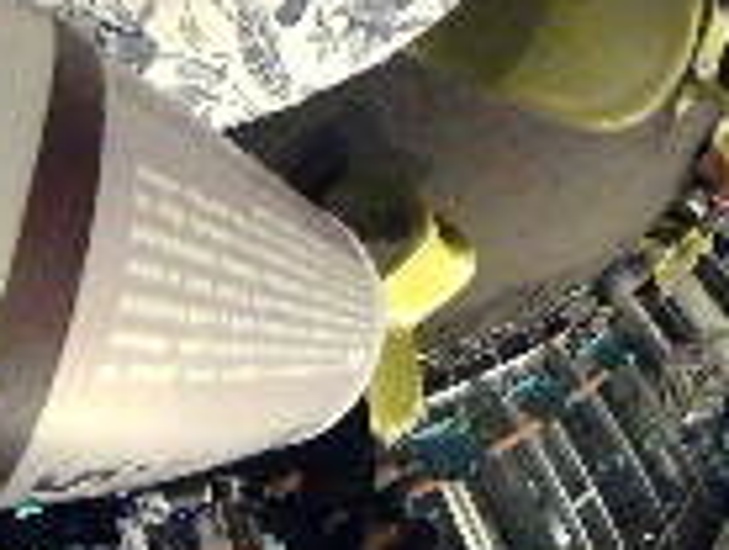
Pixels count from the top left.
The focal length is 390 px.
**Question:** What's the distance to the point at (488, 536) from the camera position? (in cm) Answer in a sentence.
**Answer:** In this image, the depth of the point at (488, 536) is roughly 342 cm.

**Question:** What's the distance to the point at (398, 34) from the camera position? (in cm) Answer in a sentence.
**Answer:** In this image, the depth of the point at (398, 34) is roughly 33 cm.

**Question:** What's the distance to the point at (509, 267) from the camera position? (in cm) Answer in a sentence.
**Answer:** In this image, the depth of the point at (509, 267) is roughly 294 cm.

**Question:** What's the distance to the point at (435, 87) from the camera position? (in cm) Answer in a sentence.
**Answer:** In this image, the depth of the point at (435, 87) is roughly 141 cm.

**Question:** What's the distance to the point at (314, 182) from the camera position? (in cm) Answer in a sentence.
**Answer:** In this image, the depth of the point at (314, 182) is roughly 149 cm.

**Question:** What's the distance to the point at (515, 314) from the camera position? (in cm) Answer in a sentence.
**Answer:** In this image, the depth of the point at (515, 314) is roughly 388 cm.

